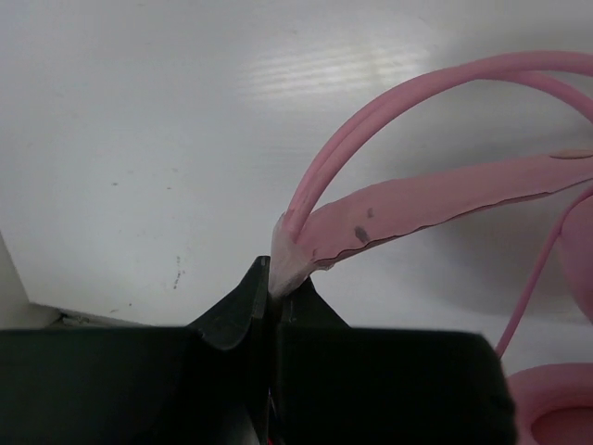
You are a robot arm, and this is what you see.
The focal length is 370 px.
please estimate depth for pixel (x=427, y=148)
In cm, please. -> ~23.1 cm
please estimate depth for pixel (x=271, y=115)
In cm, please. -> ~26.1 cm
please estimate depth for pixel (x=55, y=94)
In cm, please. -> ~32.9 cm
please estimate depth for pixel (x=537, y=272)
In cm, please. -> ~22.8 cm
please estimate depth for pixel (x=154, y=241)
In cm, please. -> ~35.1 cm
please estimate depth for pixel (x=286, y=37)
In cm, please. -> ~23.8 cm
